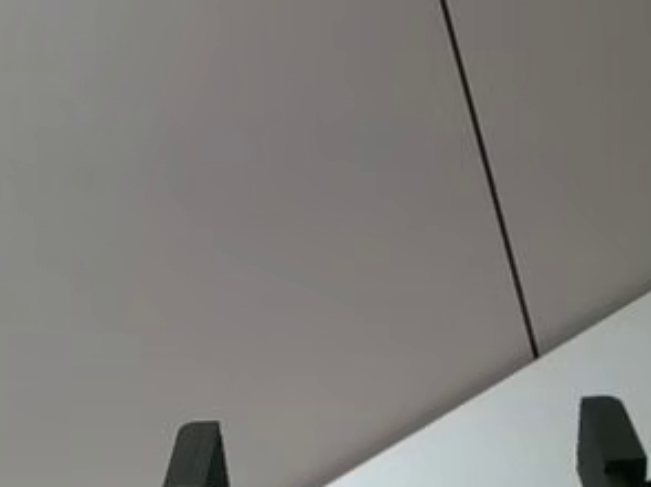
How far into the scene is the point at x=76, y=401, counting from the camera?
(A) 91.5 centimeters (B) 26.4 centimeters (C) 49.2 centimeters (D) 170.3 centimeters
C
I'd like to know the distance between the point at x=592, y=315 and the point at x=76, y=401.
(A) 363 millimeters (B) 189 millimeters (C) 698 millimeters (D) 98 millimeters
A
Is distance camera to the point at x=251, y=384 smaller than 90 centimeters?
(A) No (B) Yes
B
